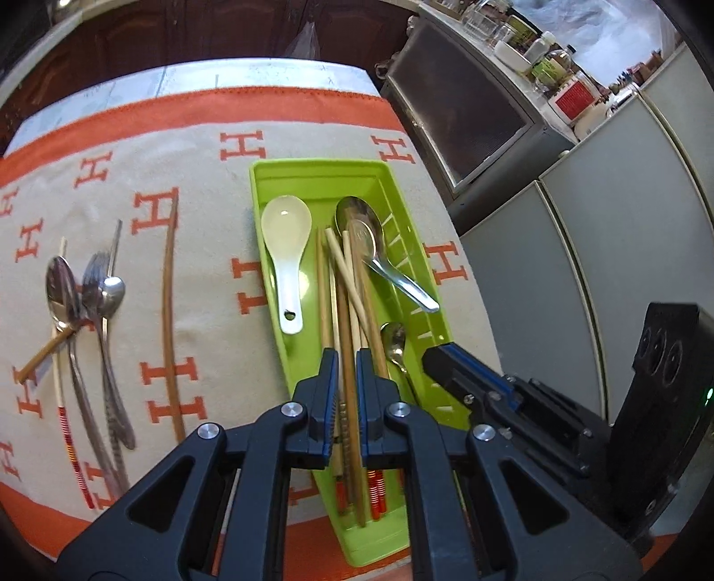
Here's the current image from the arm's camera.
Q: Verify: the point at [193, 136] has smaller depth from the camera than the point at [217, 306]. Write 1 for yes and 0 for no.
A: 0
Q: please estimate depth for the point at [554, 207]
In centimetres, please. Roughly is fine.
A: about 44 centimeters
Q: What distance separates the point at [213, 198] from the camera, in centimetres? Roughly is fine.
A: about 21 centimeters
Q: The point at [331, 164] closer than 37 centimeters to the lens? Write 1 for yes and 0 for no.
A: 1
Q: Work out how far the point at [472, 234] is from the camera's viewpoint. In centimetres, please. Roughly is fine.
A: about 66 centimeters
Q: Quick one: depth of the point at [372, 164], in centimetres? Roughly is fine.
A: about 22 centimeters
